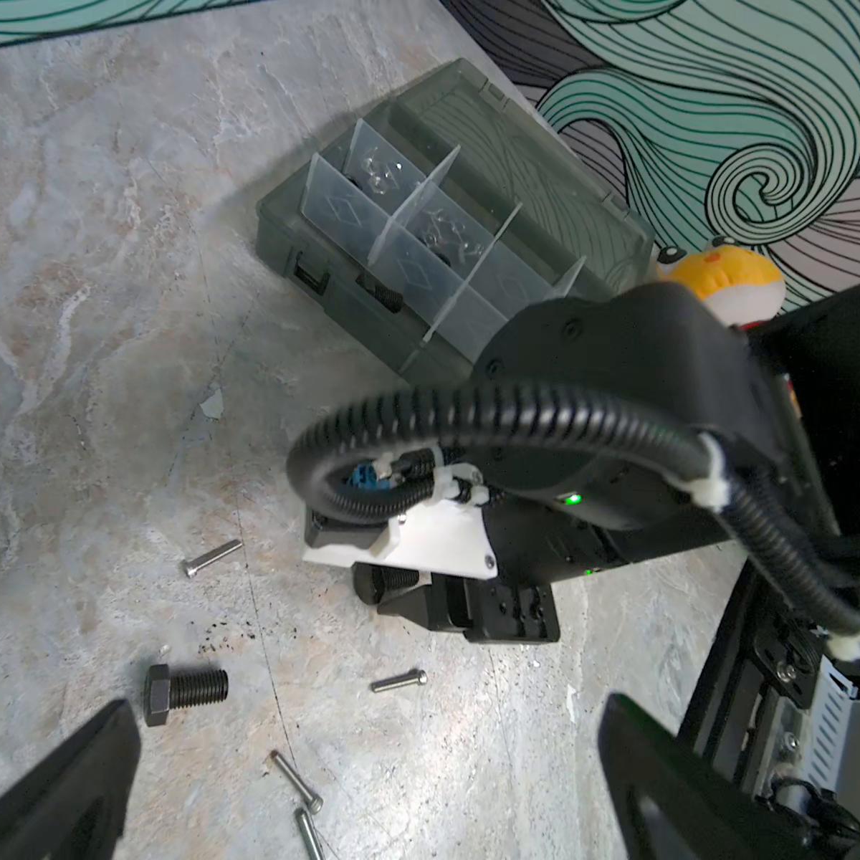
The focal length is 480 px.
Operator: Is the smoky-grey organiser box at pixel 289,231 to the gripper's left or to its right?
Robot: left
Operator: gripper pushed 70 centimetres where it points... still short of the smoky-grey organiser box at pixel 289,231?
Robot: nope
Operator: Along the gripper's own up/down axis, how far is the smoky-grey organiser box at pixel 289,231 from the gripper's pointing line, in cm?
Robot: up by 5.5
